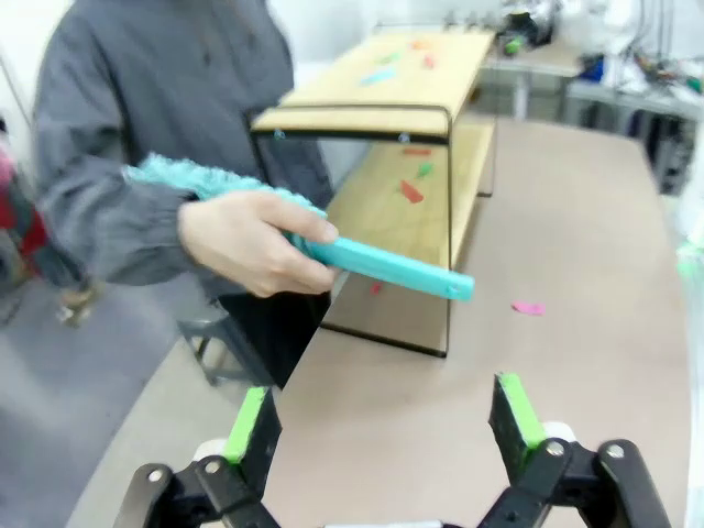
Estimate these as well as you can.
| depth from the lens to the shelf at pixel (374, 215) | 21.0 inches |
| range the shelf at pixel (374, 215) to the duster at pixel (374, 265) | 9.0 inches |
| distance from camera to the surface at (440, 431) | 18.7 inches |
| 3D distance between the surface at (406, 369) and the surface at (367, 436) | 4.4 inches |
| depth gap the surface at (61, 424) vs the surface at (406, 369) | 34.7 inches |
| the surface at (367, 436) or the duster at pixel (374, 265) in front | The duster at pixel (374, 265) |
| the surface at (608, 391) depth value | 18.2 inches |
